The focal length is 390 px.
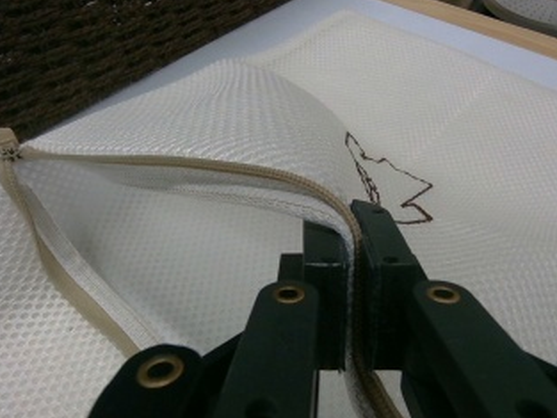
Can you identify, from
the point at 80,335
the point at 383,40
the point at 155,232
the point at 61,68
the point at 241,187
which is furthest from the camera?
the point at 383,40

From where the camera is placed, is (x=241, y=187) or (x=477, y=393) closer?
(x=477, y=393)

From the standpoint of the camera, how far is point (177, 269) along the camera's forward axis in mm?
183

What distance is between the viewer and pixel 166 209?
0.204 meters

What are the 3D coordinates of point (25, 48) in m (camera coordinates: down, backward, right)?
(-0.089, -0.225, -0.139)

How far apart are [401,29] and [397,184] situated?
0.623 ft

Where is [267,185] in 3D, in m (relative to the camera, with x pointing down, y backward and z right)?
(-0.007, -0.116, -0.003)

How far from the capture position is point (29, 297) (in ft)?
0.528

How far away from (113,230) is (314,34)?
233 mm

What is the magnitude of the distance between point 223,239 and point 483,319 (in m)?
0.144

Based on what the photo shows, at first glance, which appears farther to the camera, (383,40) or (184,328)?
(383,40)

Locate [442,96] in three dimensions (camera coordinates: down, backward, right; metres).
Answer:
(-0.080, -0.266, 0.117)

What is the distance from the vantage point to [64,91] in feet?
0.828

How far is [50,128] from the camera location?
0.257m

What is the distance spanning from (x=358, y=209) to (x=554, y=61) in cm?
30.9

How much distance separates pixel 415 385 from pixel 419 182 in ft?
0.527

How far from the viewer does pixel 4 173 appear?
158mm

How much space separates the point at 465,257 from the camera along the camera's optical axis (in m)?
0.181

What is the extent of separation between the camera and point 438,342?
0.058 metres

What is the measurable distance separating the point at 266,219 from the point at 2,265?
4.27 inches

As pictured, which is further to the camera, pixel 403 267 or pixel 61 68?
pixel 61 68

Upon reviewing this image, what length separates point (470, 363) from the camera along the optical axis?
0.171ft

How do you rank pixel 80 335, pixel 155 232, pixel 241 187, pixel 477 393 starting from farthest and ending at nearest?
1. pixel 155 232
2. pixel 80 335
3. pixel 241 187
4. pixel 477 393
